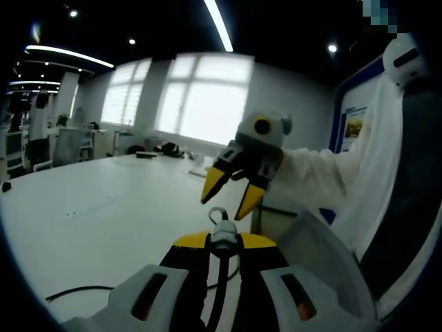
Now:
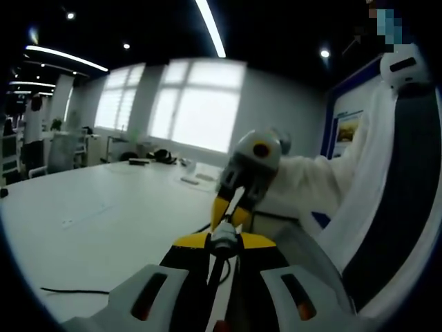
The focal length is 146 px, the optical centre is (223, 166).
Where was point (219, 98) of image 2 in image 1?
[227, 92]
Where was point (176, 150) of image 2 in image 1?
[184, 144]
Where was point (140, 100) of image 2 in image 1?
[147, 95]
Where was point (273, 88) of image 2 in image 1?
[281, 83]
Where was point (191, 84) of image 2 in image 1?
[198, 78]
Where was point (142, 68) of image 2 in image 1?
[148, 64]
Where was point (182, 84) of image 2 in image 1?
[189, 78]
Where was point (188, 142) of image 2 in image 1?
[195, 136]
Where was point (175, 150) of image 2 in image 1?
[182, 144]
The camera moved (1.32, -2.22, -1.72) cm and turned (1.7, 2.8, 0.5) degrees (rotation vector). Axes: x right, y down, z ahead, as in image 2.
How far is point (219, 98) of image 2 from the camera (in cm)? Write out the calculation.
Match in image 1: (227, 92)
Lens distortion: too large to triangulate
Estimated depth ≈ 236.4 cm
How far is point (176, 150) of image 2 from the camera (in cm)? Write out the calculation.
Match in image 1: (184, 144)
Lens distortion: small
Corrected for the turn = (184, 144) rotated by (-1.7, -2.8, -0.5) degrees = (176, 149)
Shift in y = 149 - 150 = -1 px, too small to triangulate
Estimated depth ≈ 262.6 cm
